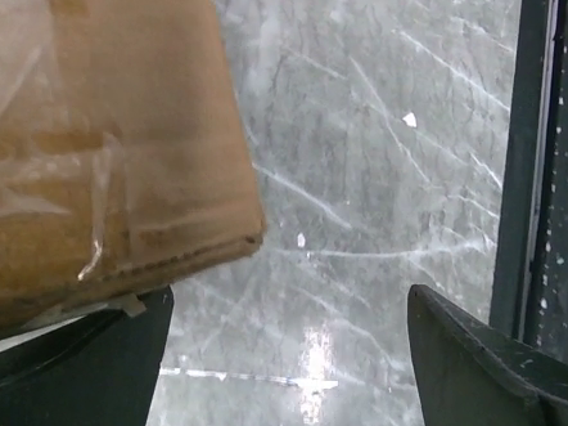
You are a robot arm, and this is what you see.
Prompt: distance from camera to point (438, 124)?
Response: 32.9cm

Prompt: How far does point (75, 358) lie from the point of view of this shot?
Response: 9.1cm

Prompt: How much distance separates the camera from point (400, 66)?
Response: 32.8cm

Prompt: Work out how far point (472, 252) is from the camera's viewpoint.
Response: 32.7cm

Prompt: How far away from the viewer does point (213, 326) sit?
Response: 29.3cm

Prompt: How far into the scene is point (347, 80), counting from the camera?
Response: 32.0cm

